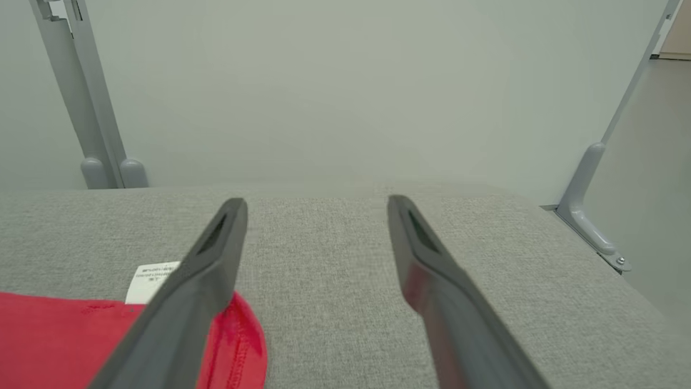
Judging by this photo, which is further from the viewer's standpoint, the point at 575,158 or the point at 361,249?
the point at 575,158

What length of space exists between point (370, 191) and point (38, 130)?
1.915 feet

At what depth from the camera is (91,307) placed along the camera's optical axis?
192 mm

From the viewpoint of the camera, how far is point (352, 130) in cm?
64.7

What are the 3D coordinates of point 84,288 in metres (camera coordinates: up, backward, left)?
(-0.060, -0.206, 0.165)

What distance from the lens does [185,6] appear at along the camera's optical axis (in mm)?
472

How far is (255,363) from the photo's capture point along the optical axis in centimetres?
18.0

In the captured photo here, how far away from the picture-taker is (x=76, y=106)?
1.733ft

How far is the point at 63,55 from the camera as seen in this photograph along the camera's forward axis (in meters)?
0.480

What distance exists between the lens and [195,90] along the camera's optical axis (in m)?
0.543

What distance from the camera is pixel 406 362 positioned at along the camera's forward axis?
20.1 centimetres

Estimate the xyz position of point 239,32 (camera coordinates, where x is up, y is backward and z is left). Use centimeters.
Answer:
(24.5, -50.9, 15.9)

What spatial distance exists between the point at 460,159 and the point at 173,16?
579 millimetres

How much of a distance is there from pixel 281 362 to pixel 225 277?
0.126 metres

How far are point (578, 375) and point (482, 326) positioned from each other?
7.48 inches

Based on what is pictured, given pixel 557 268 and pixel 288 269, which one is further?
pixel 557 268

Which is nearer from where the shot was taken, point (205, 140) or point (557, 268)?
point (557, 268)
